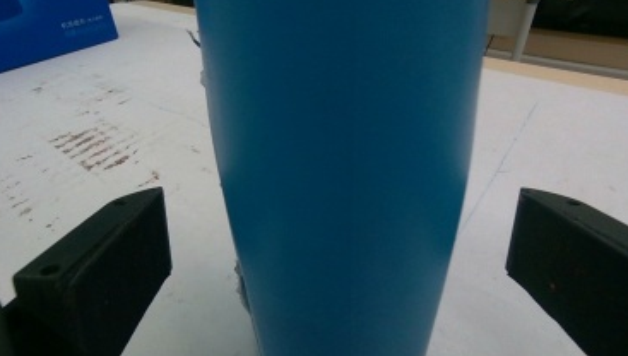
Question: From the camera's point of view, is the surface at (231, 173) or the surface at (96, 81) farther away?
Answer: the surface at (96, 81)

Question: What's the depth to the surface at (485, 254)? In cm, please.
Answer: 16.0 centimeters

Question: Give me the depth of the surface at (553, 48). In cm, please.
Answer: 196.8 centimeters

Question: What's the straight distance from the surface at (96, 81) over to the surface at (235, 346)? In cm, please.
Answer: 31.1 centimeters

Question: Do you think the surface at (235, 346) or the surface at (572, 62) is closer to the camera?
Answer: the surface at (235, 346)

